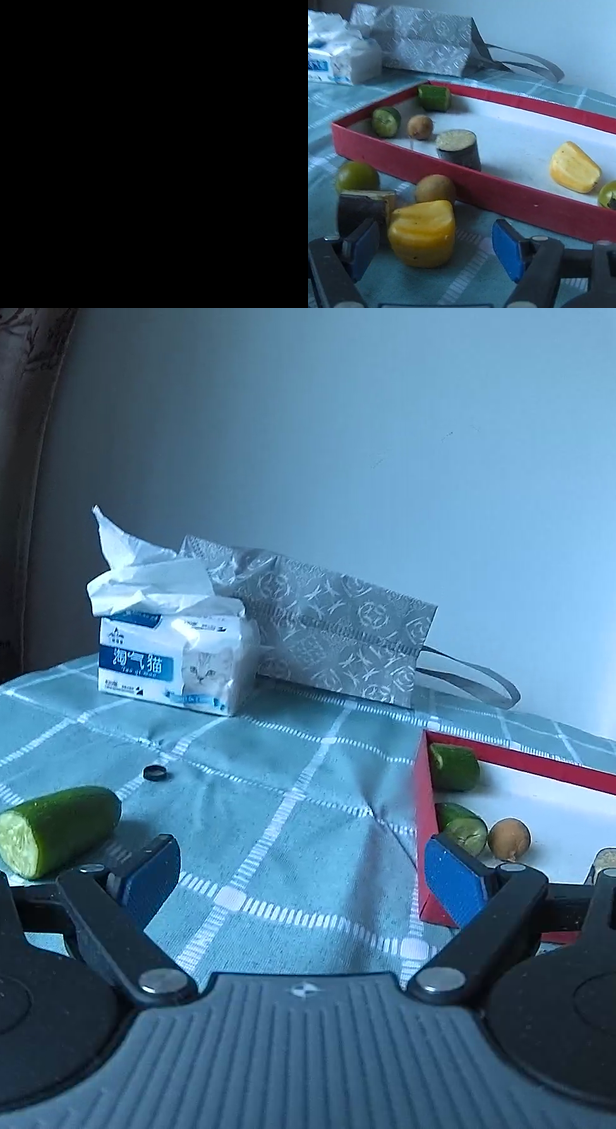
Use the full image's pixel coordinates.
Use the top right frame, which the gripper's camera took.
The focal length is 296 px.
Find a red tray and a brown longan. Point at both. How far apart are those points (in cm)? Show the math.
Red tray: pixel (496, 206), depth ≈ 21.1 cm
Brown longan: pixel (435, 189), depth ≈ 20.4 cm
Gap across the image ≈ 4.7 cm
Depth gap = 21.1 - 20.4 = 0.7 cm
Straight-line distance = sqrt(gap across the image^2 + depth gap^2) = sqrt(4.7^2 + 0.7^2) = 4.8 cm
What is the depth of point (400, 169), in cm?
24.6
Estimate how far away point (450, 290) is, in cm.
15.8
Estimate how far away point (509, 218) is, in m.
0.212
